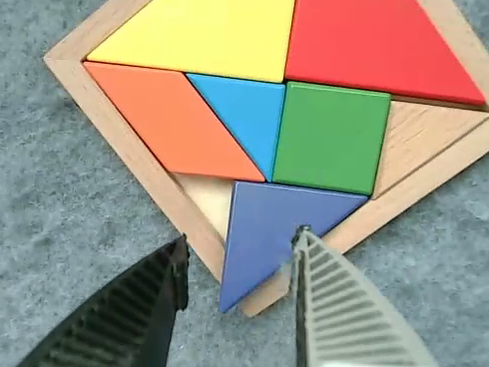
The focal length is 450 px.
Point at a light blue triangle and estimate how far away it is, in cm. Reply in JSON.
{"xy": [247, 107], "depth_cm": 15.4}
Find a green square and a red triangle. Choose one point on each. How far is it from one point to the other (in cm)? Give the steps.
Green square: at (332, 127), depth ~ 15.3 cm
Red triangle: at (363, 34), depth ~ 14.9 cm
Difference across the image ~ 3.1 cm
Depth difference = 15.3 - 14.9 = 0.4 cm
Total distance = sqrt(difference across the image**2 + depth difference**2) = sqrt(3.1**2 + 0.4**2) = 3.1 cm
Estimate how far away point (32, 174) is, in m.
0.172
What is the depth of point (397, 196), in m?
0.157
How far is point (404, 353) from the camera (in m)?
0.081
